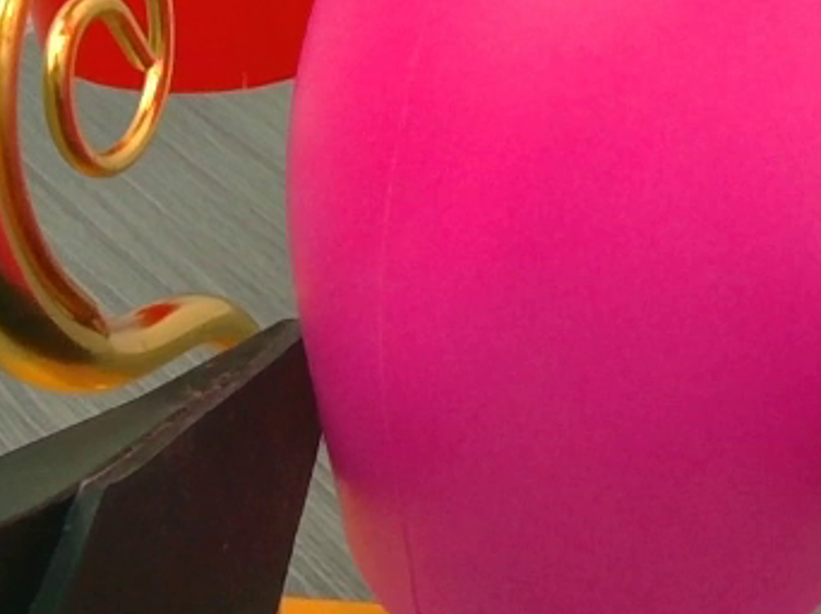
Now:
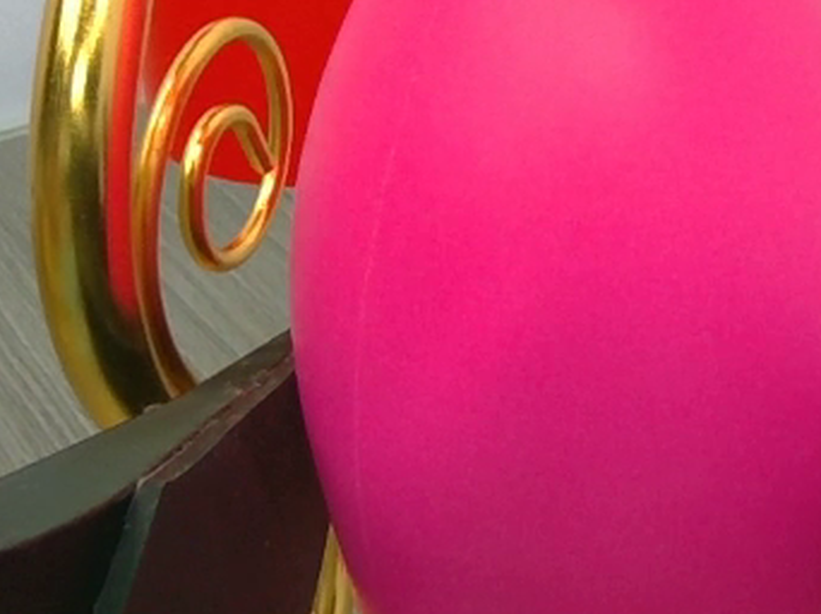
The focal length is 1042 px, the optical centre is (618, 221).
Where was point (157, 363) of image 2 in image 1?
[32, 283]
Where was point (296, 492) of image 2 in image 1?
on the gripper
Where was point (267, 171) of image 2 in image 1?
[148, 66]
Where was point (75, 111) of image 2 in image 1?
out of view
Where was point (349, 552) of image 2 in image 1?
on the gripper
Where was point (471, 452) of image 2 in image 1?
moved
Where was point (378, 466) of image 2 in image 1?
on the gripper
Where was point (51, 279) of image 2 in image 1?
out of view
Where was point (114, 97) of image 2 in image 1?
out of view
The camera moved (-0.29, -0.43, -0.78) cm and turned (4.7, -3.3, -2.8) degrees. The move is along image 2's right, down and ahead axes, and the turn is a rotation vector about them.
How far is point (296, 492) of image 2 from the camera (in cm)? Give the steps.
Match in image 1: it moves with the camera, so can't triangulate
Depth by eye: about 10.9 cm
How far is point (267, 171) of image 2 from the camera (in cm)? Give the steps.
Match in image 1: (148, 66)
Lens distortion: small
With the camera's turn undone = (148, 66) rotated by (-4.7, 3.3, 2.8) degrees = (228, 135)
Shift in x = 228 - 267 = -39 px
Pixels from centre = 228 - 618 = -390 px
Depth = (focal length * move right - pixels from centre * move ahead) / shift = (1042 * (-0.29) - (-390) * (-0.78)) / (-39) = (-302.18 - 304.2) / (-39) = -606.38 / (-39) = 15.5 cm
